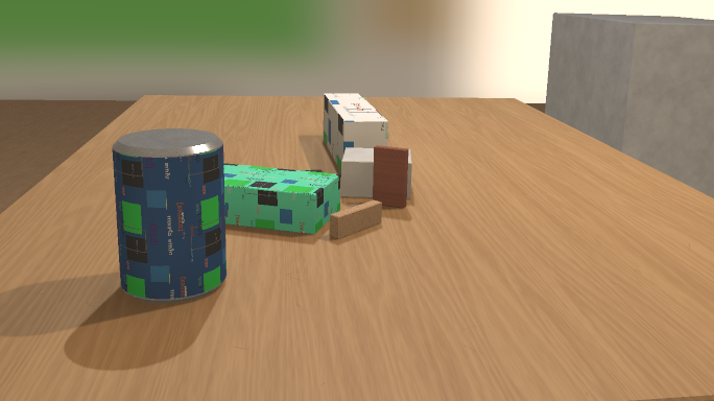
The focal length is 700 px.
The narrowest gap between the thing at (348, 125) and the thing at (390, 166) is 0.098 m.
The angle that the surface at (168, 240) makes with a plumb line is 0 deg.
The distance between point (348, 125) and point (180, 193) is 0.351 m.
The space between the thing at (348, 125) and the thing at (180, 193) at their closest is 0.284 m.
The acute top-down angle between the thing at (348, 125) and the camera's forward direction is 9 deg.
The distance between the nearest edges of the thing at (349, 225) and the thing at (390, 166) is 0.048 m.
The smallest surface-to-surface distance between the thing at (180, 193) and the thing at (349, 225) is 0.113 m.
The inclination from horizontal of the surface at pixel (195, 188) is 90 deg.
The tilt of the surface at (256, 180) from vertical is 90 deg.
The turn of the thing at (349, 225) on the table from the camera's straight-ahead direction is 41 deg.
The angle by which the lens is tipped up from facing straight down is 73 deg.
